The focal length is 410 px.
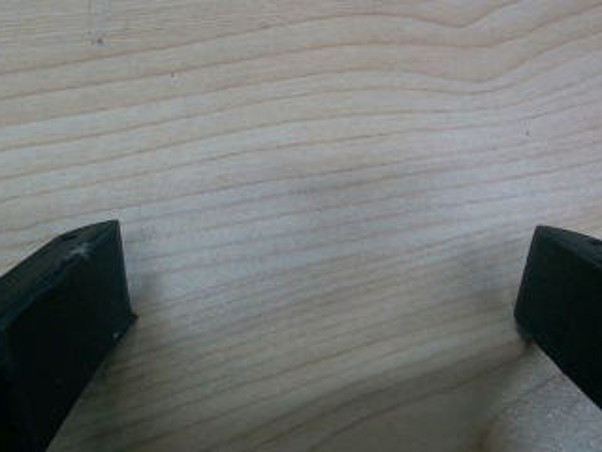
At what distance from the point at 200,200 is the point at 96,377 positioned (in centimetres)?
5.1

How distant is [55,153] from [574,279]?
13.3 cm

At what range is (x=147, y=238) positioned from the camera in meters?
0.108

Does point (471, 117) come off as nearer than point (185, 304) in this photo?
No

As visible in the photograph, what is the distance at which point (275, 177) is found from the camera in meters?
0.117

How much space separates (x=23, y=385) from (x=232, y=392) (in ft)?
0.155

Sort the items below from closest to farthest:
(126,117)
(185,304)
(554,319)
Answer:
(554,319) < (185,304) < (126,117)

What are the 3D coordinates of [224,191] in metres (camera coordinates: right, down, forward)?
(-0.022, -0.010, 0.114)

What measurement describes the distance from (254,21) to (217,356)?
4.36 inches

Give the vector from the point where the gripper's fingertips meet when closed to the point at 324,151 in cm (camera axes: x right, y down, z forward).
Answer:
(0.2, -2.9, 0.7)

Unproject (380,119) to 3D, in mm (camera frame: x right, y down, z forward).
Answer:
(24, -32, 125)

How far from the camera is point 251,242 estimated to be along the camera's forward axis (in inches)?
4.29

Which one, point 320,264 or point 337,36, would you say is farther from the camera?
point 337,36

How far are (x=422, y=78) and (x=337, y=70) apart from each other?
0.089ft

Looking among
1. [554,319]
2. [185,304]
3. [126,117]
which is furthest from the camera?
[126,117]

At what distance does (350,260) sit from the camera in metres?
0.108

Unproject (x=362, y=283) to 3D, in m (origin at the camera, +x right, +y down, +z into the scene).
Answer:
(0.016, 0.015, 0.106)

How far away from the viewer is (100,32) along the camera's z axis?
0.447 ft

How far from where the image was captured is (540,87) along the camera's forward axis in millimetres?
132

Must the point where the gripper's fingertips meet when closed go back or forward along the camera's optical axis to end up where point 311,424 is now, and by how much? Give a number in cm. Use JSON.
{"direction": "back", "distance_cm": 2.0}

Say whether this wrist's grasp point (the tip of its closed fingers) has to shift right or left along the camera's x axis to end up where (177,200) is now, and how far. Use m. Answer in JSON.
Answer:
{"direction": "left", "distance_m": 0.039}

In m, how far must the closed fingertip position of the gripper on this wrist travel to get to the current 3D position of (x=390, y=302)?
0.023

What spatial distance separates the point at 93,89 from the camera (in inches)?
5.00

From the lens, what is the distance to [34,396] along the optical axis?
6.0 cm

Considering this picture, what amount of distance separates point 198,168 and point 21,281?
0.062 meters

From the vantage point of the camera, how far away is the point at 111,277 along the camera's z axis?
0.079m

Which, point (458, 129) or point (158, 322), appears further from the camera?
point (458, 129)
